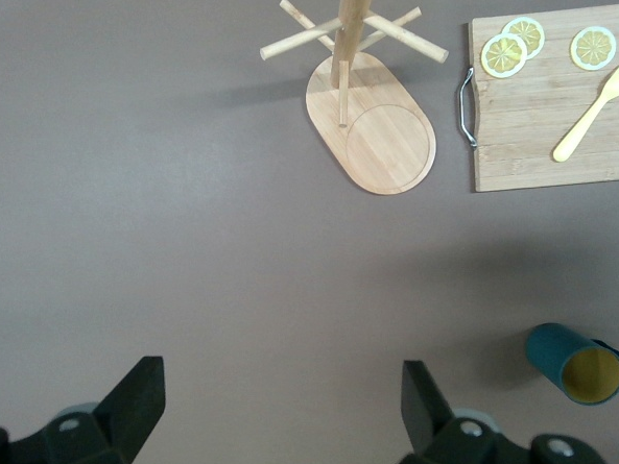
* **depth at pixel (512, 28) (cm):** 54.8
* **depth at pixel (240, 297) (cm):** 61.5
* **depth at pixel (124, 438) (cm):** 11.9
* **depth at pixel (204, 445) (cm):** 64.2
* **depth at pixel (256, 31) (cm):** 57.5
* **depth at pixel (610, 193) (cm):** 59.1
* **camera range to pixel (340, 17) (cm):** 34.1
